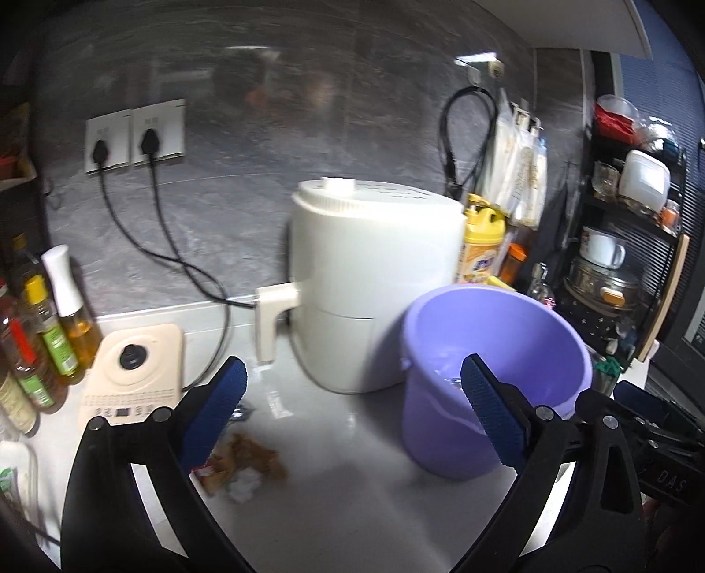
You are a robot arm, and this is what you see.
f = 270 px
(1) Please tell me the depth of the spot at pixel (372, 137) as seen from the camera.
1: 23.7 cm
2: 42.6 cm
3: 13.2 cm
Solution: 2
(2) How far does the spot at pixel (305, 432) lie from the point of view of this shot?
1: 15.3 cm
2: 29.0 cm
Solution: 2
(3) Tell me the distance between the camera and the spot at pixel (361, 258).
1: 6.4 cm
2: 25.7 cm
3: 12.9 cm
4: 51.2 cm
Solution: 2
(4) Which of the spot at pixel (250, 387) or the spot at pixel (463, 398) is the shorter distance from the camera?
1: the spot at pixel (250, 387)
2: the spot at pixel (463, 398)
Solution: 2
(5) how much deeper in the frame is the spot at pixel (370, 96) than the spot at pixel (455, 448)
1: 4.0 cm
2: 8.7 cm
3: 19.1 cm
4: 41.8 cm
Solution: 3
